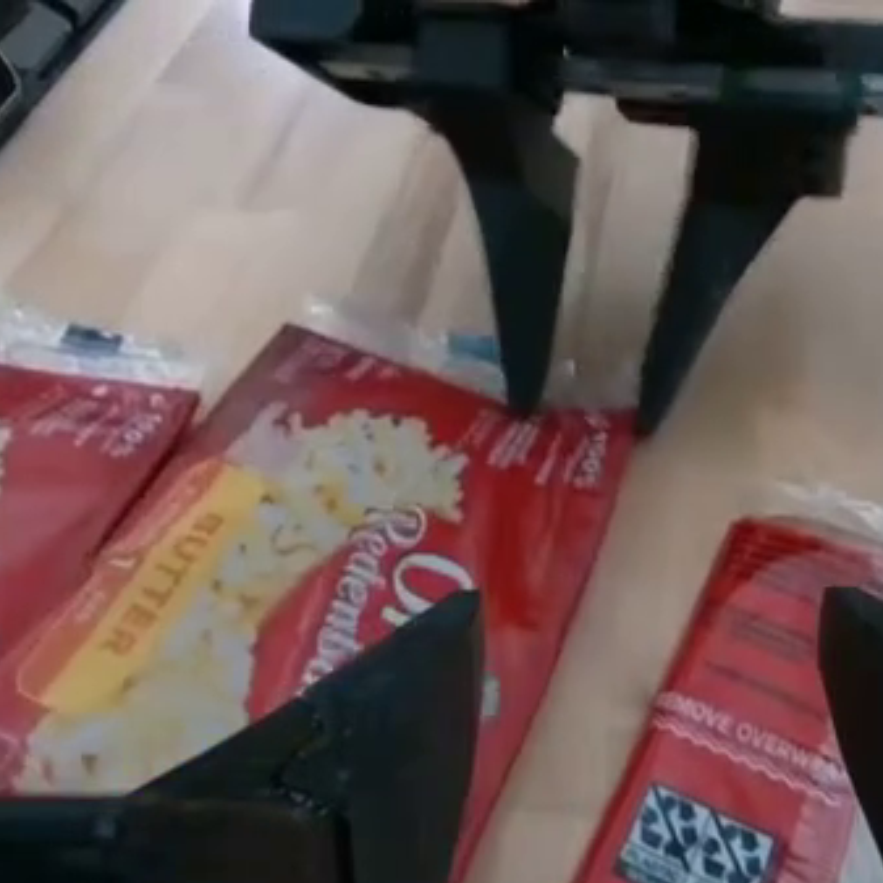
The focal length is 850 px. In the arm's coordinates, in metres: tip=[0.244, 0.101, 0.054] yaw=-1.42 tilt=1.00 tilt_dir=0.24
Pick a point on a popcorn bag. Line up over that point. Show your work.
Popcorn bag: at (734, 850)
Where the gripper would land: (668, 748)
Gap right in the picture ≈ 0.009 m
Gap up in the picture ≈ -0.016 m
Picture right, in the arm's axes = (cos(yaw), sin(yaw)) = (cos(-1.42), sin(-1.42)) = (0.150, -0.989)
Picture up, in the arm's axes = (-sin(yaw), cos(yaw)) = (0.989, 0.150)
Move = gap right * picture right + gap up * picture up = 0.009 * (0.150, -0.989) + (-0.016) * (0.989, 0.150) = (-0.014, -0.011) m
Goal = tip + move = (0.244, 0.101) + (-0.014, -0.011) = (0.230, 0.090) m
Length of the move = sqrt((-0.014)^2 + (-0.011)^2) = 0.018 m
Already lined up (within 0.02 m)? 0.018 < 0.02, so yes
